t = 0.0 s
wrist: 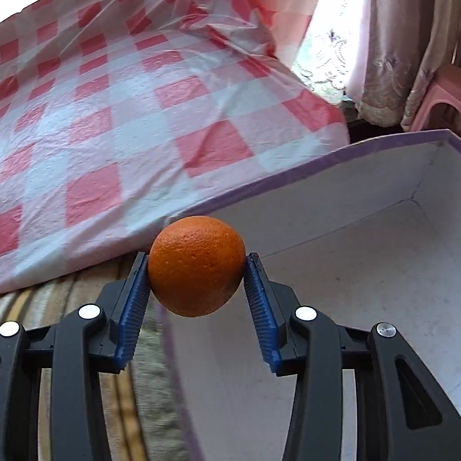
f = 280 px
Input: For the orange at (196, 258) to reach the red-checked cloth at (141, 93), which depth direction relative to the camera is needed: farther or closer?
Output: Farther.
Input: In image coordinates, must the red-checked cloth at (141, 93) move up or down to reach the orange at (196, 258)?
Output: Down.
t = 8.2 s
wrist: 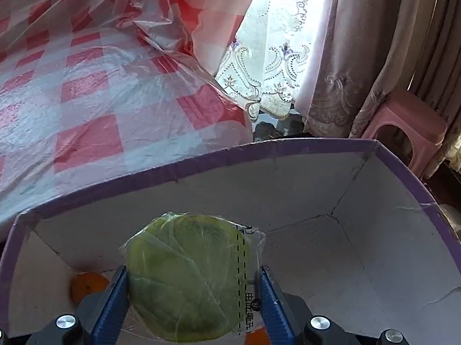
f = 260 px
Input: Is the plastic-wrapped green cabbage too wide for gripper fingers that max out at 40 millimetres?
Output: Yes.
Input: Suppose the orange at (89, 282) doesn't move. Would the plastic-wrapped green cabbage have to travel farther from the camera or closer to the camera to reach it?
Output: Farther.
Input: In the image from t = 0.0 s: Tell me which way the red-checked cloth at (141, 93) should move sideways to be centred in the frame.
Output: Right.
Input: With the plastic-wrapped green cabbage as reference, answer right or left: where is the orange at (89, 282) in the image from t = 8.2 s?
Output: Left.
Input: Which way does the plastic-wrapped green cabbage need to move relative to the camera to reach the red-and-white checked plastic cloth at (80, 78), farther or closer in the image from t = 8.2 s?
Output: Farther.
